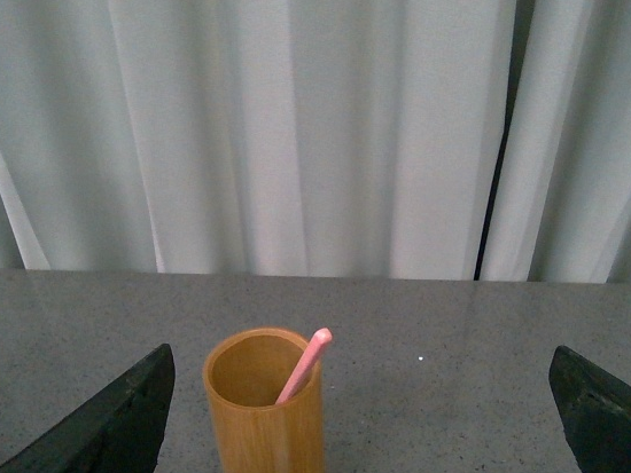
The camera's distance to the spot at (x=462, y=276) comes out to 0.64 m.
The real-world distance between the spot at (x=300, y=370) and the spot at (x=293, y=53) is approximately 0.37 m.
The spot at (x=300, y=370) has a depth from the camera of 0.26 m.
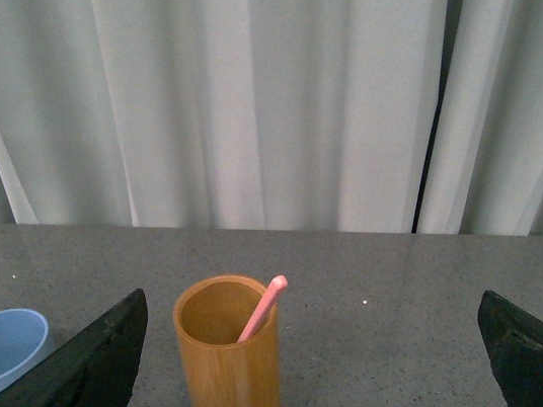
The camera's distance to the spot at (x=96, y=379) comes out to 0.08 m.
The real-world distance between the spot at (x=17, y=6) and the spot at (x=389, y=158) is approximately 0.53 m.
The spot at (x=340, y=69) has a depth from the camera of 0.54 m.
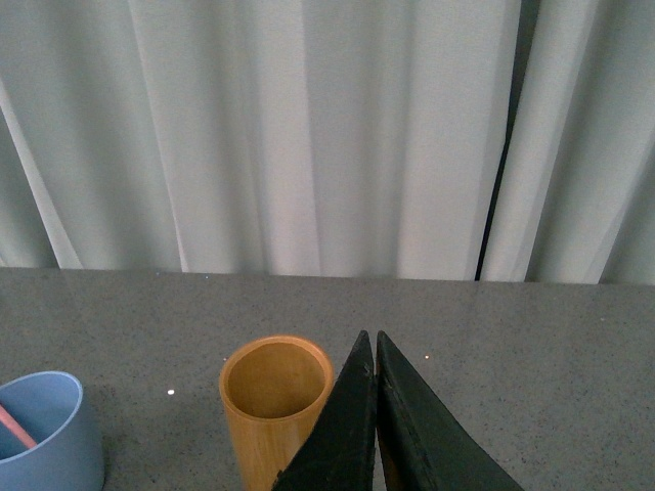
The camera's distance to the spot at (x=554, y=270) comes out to 0.62 m.
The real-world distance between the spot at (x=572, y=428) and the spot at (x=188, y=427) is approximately 0.37 m.
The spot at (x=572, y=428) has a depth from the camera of 0.39 m.
